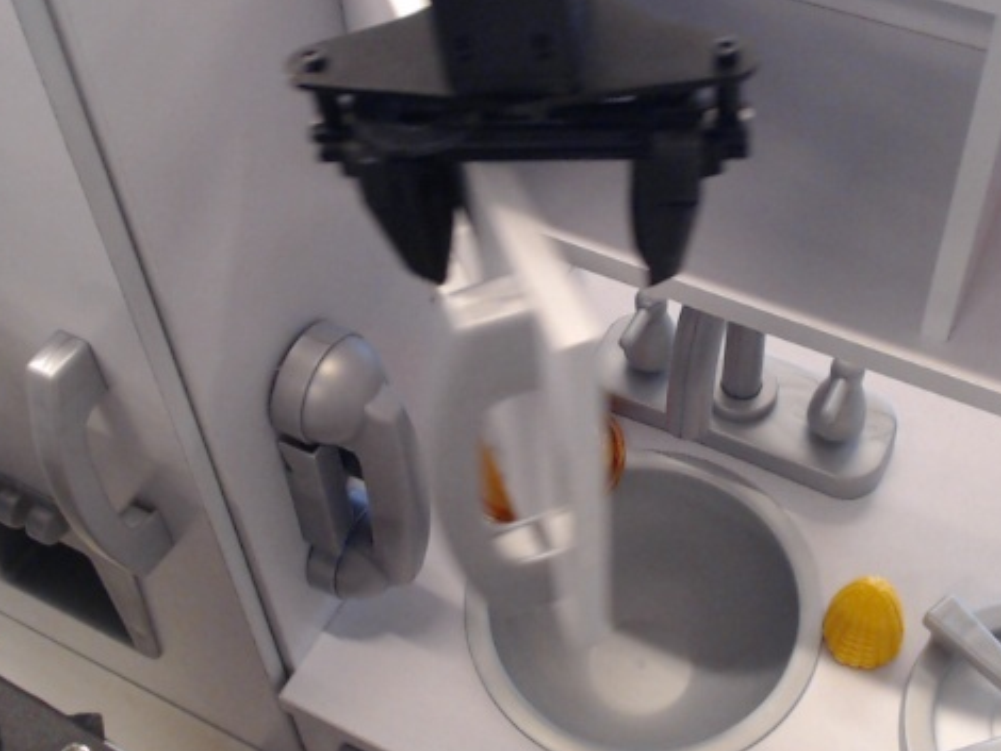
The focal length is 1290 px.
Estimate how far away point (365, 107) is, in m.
0.295
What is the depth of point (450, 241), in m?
0.336
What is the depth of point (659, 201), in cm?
29.6
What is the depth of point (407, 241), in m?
0.316
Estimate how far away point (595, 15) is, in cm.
29.1
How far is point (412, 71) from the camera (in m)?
0.285
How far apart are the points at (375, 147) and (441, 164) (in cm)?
3.6
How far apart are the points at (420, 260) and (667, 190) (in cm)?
6.8
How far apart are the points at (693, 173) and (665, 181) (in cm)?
0.7
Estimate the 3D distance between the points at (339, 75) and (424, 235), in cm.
4.7
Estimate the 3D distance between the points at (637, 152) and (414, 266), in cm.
7.0
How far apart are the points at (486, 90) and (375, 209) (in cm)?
4.7
